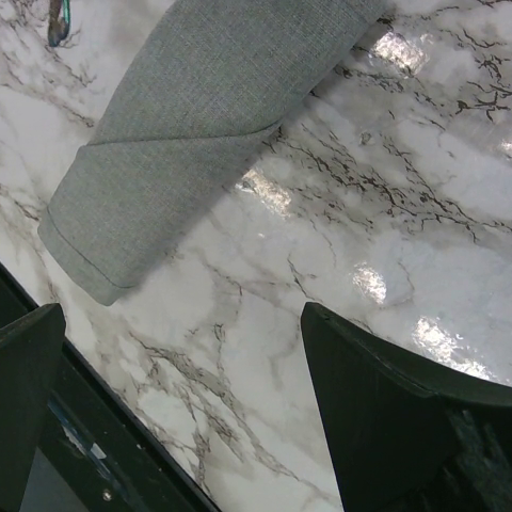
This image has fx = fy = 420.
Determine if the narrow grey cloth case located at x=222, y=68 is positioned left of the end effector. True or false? False.
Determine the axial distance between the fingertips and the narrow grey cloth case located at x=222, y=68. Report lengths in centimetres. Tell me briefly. Approx. 12.7 cm.
